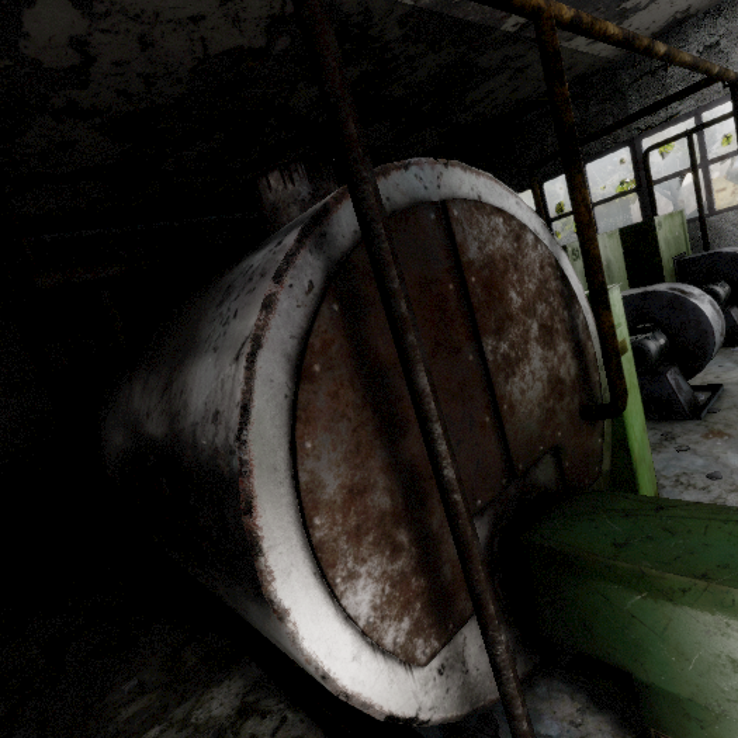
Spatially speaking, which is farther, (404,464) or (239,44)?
(239,44)

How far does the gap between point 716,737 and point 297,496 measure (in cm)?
249

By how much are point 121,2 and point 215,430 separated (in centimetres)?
569

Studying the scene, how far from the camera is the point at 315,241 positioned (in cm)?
230

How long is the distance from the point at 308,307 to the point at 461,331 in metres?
1.09

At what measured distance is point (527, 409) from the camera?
10.7 ft

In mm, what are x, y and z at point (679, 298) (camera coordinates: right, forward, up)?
(4670, 6670, 1044)

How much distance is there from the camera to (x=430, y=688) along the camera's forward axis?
98.5 inches

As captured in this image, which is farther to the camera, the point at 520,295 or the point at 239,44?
the point at 239,44

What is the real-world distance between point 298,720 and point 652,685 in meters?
2.68

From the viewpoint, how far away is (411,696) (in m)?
2.41

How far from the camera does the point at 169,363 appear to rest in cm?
313

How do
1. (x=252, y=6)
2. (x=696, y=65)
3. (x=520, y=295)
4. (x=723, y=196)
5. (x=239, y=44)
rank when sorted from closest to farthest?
(x=520, y=295) → (x=696, y=65) → (x=252, y=6) → (x=239, y=44) → (x=723, y=196)

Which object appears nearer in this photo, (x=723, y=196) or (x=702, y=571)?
(x=702, y=571)

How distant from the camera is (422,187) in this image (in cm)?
281

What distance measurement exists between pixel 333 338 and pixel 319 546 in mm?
1009

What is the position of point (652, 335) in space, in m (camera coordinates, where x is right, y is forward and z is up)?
(4.30, 6.70, 0.50)

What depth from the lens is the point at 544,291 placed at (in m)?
3.52

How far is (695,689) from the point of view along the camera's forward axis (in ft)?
7.06

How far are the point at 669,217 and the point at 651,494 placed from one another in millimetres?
7913

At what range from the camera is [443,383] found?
272 centimetres

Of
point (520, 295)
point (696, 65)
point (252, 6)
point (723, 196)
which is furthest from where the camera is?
point (723, 196)

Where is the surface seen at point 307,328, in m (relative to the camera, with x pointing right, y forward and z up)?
(-0.30, 2.22, 0.19)
